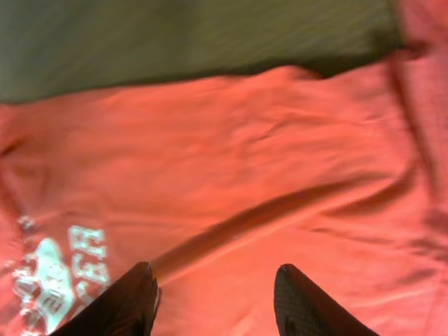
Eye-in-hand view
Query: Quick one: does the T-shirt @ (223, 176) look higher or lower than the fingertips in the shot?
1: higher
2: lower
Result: 1
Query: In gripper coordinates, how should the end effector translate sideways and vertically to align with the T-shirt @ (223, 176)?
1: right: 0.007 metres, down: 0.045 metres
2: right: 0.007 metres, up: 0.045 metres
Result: 1
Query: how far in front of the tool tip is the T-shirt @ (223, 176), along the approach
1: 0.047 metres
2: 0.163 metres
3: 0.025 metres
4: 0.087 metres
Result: 2
